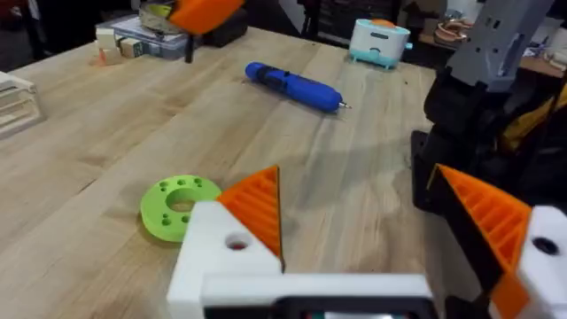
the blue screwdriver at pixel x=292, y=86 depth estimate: 60 centimeters
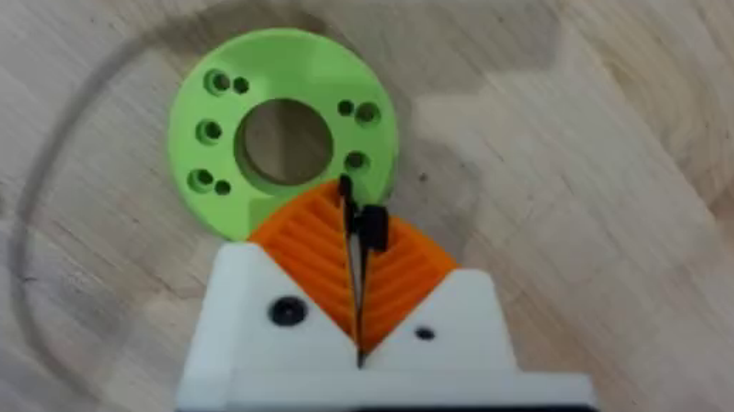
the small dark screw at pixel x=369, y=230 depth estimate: 18 centimeters
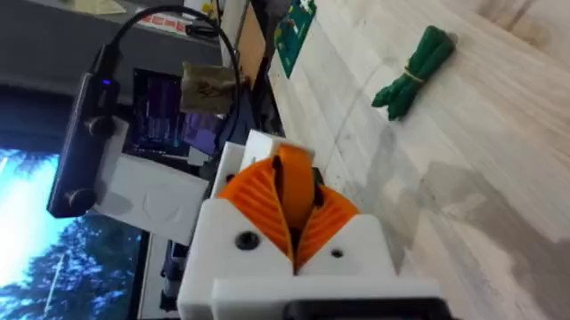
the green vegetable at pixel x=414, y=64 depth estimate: 31 centimeters
